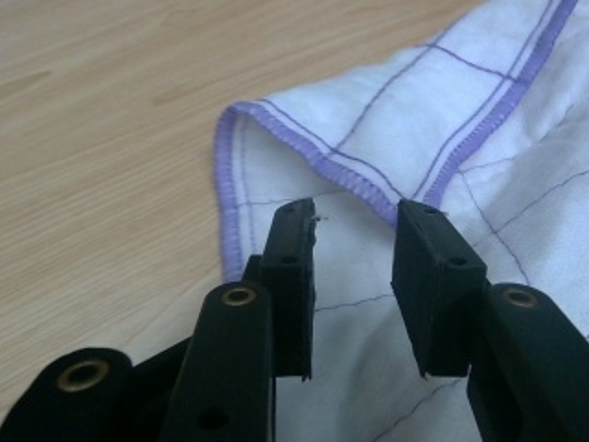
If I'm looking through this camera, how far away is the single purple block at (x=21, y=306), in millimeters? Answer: I don't see a single purple block.
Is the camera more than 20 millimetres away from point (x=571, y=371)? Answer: Yes.
